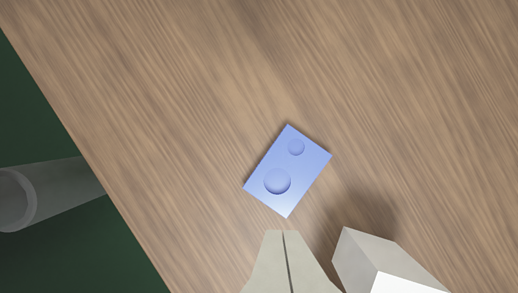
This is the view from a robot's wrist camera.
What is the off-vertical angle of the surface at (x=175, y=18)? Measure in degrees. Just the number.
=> 90
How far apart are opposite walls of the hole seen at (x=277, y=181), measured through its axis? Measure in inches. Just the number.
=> 1.4
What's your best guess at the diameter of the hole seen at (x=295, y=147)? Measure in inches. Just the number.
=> 0.9
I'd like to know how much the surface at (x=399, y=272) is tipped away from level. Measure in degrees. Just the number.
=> 90
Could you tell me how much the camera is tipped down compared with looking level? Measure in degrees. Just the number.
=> 86
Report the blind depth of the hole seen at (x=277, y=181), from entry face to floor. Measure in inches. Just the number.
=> 0.3
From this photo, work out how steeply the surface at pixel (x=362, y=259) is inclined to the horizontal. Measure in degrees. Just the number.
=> 90
